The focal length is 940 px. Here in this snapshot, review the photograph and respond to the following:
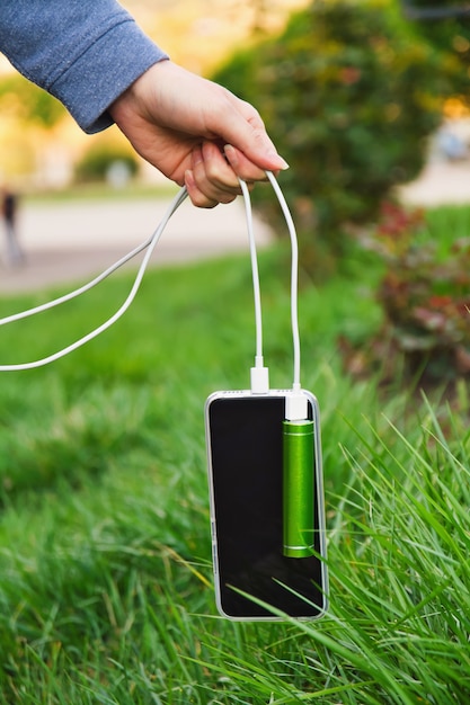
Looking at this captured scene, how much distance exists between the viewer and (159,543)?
2096 mm

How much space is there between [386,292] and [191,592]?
1.47 m

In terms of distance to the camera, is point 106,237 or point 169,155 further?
point 106,237

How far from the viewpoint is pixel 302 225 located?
19.5ft

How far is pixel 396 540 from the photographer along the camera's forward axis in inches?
53.7

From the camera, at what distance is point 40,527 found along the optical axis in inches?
96.1

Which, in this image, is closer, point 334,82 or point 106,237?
point 334,82

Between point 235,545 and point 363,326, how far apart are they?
2355 mm

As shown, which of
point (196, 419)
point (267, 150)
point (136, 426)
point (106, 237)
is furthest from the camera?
point (106, 237)

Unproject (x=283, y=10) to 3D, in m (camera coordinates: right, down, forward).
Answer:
(0.26, -1.80, 4.94)

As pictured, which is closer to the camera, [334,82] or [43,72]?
[43,72]

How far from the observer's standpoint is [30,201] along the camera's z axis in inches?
1219

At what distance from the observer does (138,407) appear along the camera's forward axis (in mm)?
3447

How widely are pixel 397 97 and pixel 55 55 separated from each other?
16.3ft

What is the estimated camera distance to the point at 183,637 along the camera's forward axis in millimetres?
1667

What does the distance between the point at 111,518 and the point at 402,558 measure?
3.82 feet

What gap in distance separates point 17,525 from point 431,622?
5.07ft

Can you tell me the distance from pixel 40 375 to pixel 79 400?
976mm

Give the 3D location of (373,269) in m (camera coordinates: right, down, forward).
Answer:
(0.68, -0.41, 4.61)

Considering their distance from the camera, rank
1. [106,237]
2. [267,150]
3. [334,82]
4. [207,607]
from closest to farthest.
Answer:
1. [267,150]
2. [207,607]
3. [334,82]
4. [106,237]

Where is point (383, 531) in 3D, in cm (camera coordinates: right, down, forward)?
(24, 28, 149)

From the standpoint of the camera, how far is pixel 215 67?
9102 millimetres

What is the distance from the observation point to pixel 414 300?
3094 millimetres
